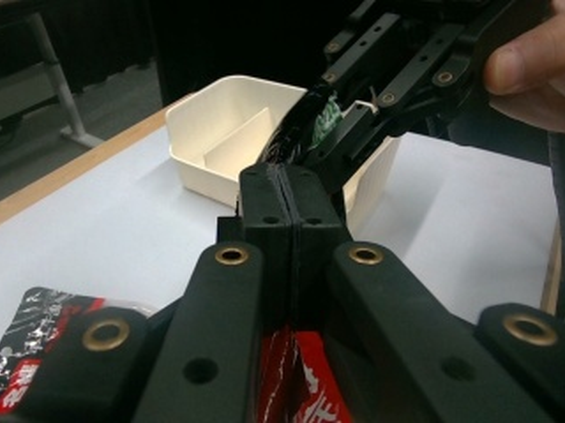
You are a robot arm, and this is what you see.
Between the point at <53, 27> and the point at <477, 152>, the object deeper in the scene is the point at <53, 27>.
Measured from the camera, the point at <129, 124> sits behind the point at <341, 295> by 187 cm.
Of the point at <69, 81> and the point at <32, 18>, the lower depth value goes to the point at <32, 18>.
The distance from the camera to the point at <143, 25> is 242 cm.
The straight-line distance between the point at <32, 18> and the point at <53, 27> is 65 cm.
